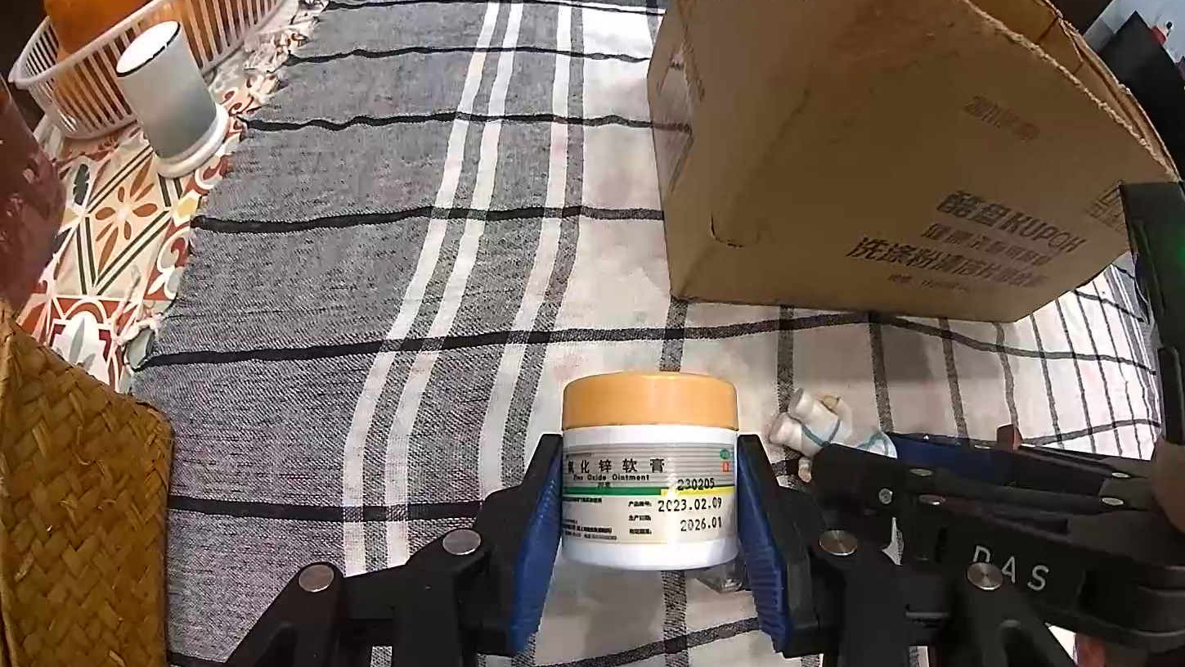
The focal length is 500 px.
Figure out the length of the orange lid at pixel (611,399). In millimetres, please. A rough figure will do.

36 millimeters end to end.

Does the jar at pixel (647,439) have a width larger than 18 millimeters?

yes

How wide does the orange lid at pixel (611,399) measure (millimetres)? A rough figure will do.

Around 10 millimeters across.

